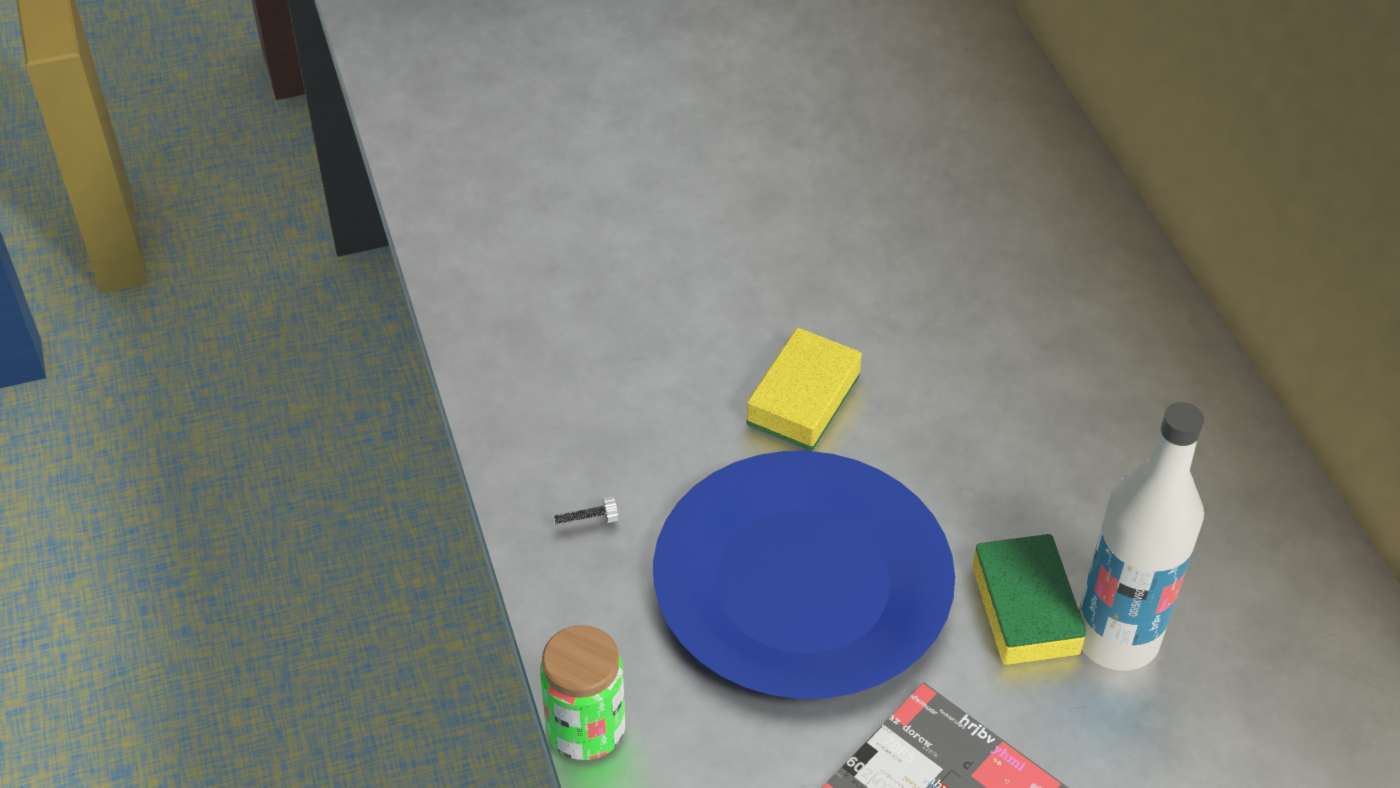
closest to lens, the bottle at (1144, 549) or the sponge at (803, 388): the bottle
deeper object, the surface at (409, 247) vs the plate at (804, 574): the surface at (409, 247)
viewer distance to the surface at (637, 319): 1.97 m
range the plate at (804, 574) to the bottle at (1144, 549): 0.33 m
